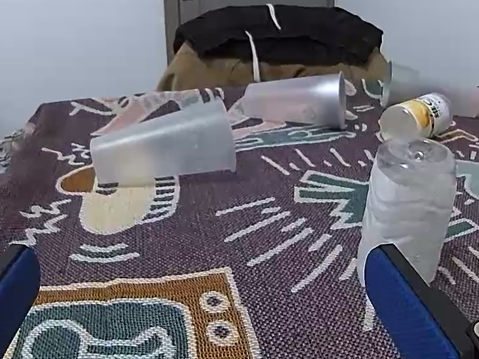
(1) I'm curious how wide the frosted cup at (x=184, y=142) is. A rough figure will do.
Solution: 7 centimeters
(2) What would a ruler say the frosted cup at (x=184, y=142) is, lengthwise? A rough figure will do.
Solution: 15 centimeters
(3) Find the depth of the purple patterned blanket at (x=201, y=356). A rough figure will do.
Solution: 21 centimeters
